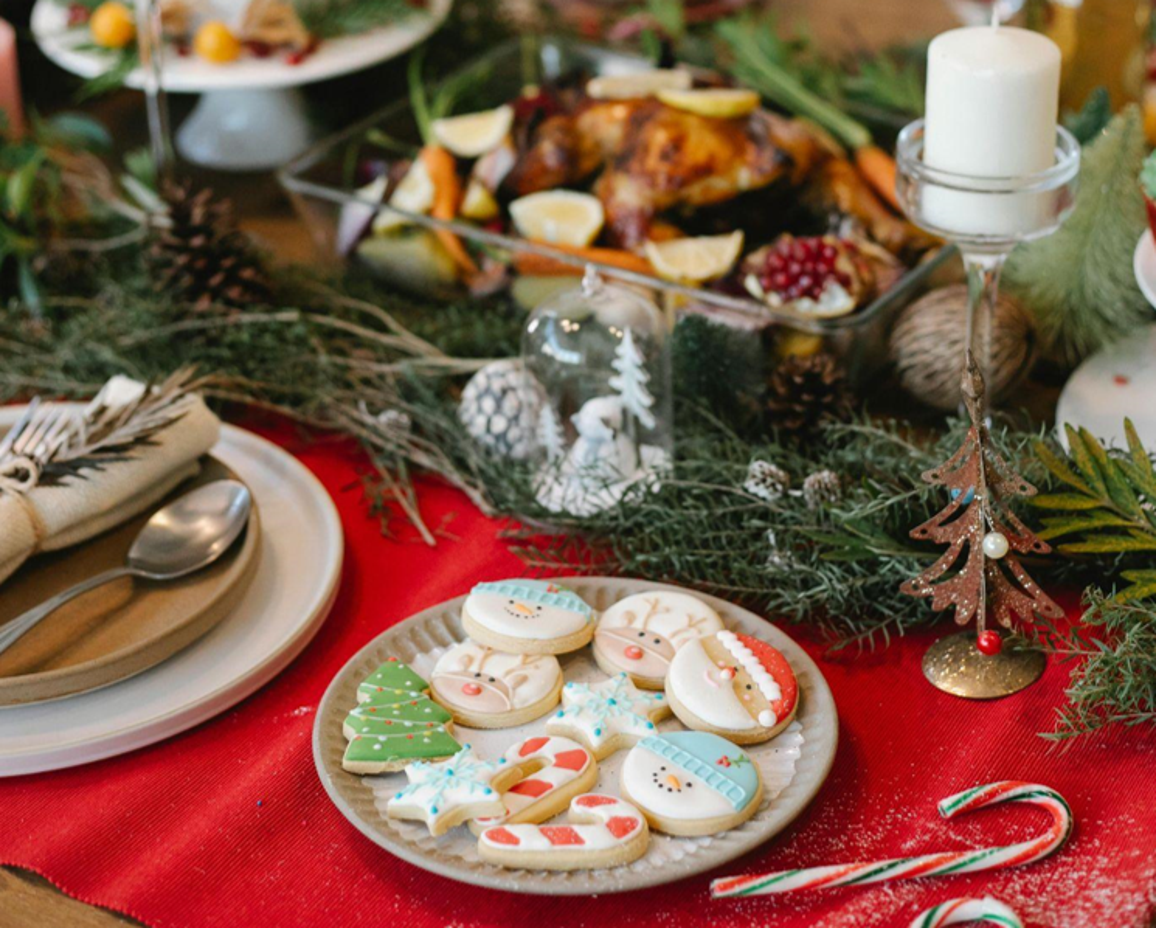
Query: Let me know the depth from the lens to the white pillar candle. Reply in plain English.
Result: Depth: 99.1 cm.
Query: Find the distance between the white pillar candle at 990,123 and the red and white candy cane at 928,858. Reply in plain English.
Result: It comes to 36.8 cm.
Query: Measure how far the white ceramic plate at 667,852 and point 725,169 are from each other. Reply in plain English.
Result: Just about 50.3 cm.
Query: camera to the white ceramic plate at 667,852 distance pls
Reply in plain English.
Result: That's 84.4 cm.
